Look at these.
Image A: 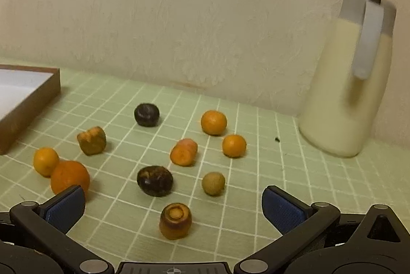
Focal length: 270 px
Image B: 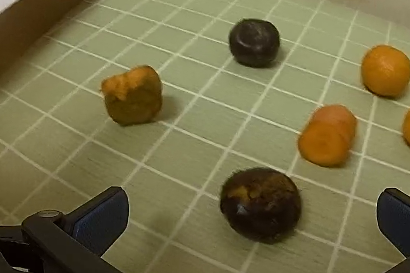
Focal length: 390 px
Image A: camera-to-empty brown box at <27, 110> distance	37 centimetres.
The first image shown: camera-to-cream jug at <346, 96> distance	36 centimetres.
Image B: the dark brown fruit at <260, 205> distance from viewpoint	17 centimetres.
